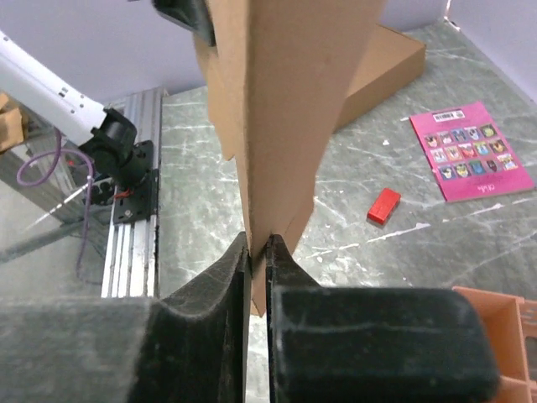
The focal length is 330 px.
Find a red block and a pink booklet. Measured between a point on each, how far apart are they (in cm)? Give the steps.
Red block: at (384, 206), depth: about 51.7 cm
Pink booklet: at (471, 150), depth: about 55.5 cm
Gap in the image plane: about 18.7 cm
Depth gap = 55.5 - 51.7 = 3.8 cm
Total distance = sqrt(gap in the image plane^2 + depth gap^2) = sqrt(18.7^2 + 3.8^2) = 19.1 cm
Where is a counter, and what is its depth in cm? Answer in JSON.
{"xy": [201, 201], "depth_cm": 60.2}
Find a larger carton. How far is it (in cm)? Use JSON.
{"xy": [386, 63], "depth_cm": 63.5}
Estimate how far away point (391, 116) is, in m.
0.640
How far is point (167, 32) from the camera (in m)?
0.725
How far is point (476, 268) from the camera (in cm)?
45.3
